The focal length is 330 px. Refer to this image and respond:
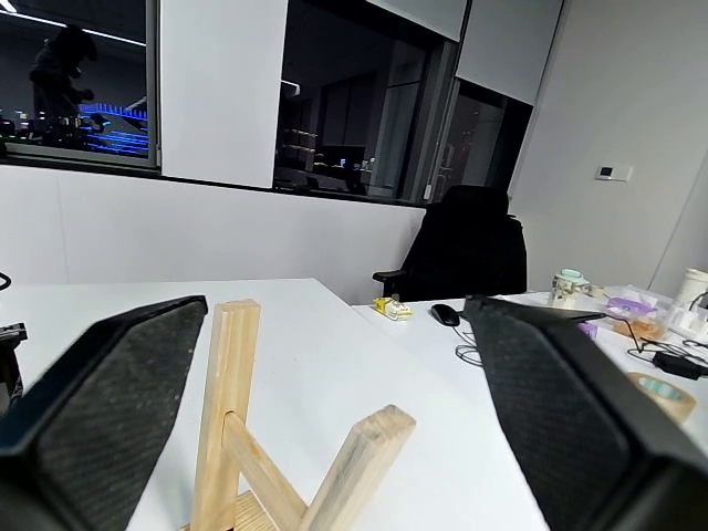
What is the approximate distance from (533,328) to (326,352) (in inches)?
25.15

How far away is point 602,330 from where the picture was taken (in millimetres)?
1049

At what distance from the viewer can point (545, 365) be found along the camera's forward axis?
6.5 centimetres

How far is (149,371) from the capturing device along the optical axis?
0.240 ft

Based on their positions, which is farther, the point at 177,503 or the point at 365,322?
the point at 365,322

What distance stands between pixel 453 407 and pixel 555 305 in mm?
726

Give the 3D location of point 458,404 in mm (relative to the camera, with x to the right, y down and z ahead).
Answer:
(203, 211, 597)

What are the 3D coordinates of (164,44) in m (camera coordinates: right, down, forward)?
(-0.666, -0.893, 1.239)

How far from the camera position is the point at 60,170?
46.27 inches

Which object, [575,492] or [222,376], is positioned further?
[222,376]

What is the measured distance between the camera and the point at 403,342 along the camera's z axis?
0.785 meters

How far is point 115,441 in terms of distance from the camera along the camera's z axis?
63mm

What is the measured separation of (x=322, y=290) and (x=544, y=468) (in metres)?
0.959

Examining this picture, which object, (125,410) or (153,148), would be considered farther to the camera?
(153,148)

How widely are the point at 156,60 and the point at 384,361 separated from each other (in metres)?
1.430

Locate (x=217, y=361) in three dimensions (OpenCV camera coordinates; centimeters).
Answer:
(-9.8, 5.8, 26.0)

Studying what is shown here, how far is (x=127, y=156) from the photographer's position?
1421 millimetres

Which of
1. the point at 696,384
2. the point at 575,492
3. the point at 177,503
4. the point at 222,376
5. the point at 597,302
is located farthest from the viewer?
the point at 597,302

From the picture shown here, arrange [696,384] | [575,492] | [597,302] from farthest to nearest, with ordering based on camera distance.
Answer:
[597,302] → [696,384] → [575,492]

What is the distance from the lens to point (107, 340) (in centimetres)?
6.4

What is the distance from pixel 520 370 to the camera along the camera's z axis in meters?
0.073

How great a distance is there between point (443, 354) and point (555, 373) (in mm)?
738

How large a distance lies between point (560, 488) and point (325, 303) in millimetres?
867
